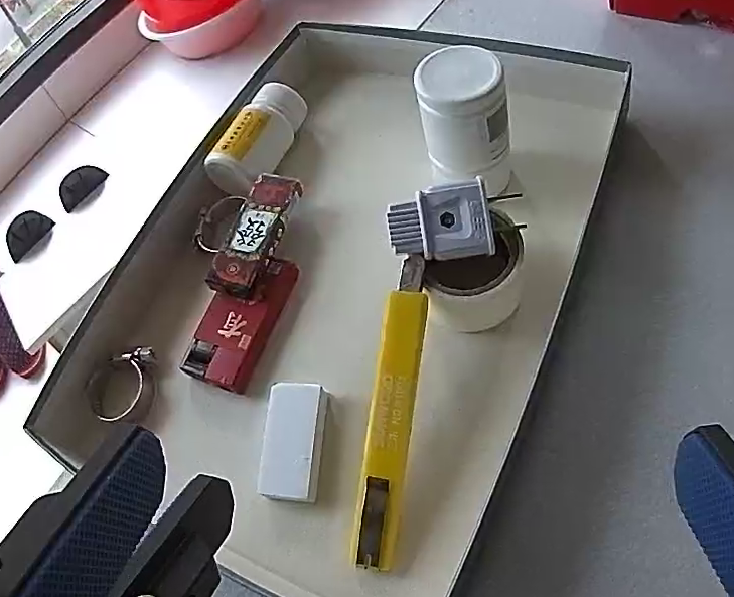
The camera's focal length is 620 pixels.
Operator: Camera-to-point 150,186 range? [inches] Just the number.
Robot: 46.5
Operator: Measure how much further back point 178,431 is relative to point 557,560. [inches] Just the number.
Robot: 2.5
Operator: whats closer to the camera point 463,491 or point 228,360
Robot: point 463,491
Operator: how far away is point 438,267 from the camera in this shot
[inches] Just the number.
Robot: 9.9
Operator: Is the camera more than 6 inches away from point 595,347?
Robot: yep
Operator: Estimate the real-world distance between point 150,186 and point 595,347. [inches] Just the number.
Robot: 43.2
